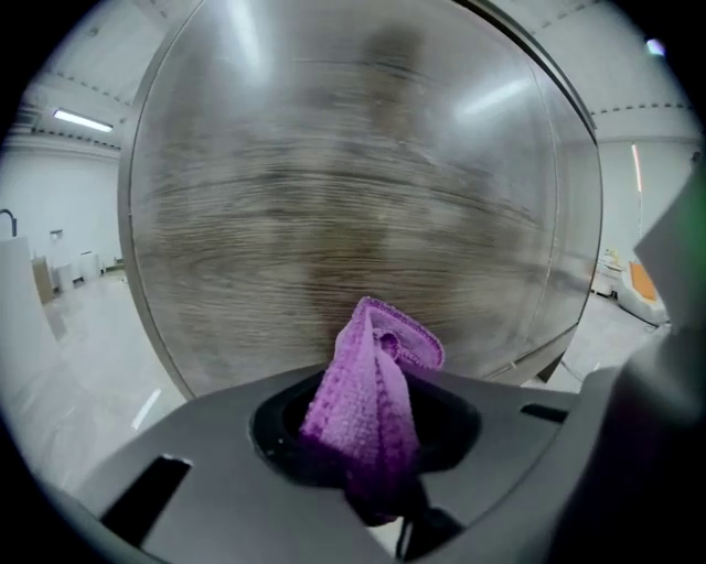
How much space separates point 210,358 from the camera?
0.439 feet
